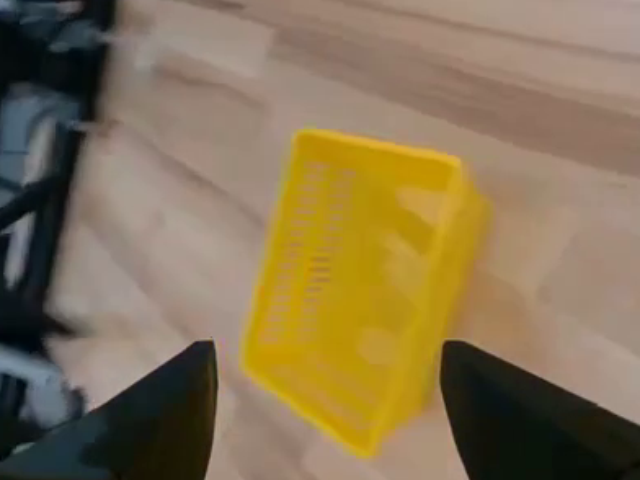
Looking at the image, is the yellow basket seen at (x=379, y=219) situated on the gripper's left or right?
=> Confirmed: right.
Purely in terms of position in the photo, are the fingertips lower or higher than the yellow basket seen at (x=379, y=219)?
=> In the photo, the fingertips appear lower than the yellow basket seen at (x=379, y=219).
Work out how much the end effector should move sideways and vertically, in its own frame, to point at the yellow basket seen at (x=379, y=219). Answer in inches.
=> The gripper should go 1.8 inches right and 1.2 inches down.
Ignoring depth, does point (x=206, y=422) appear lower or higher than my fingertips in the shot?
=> In the shot, point (x=206, y=422) appears lower than the fingertips.
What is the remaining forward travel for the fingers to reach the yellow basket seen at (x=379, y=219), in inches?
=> Around 8.7 inches forward.
